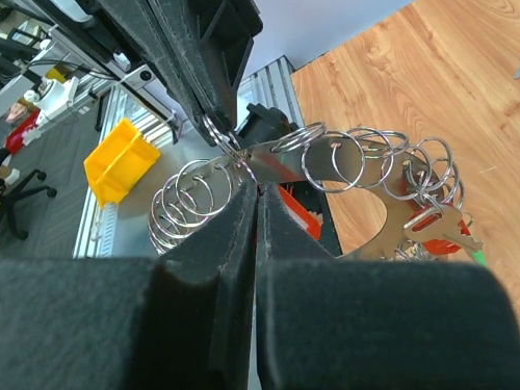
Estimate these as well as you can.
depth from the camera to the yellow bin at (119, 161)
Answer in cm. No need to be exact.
85 cm

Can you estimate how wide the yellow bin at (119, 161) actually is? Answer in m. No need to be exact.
0.16 m

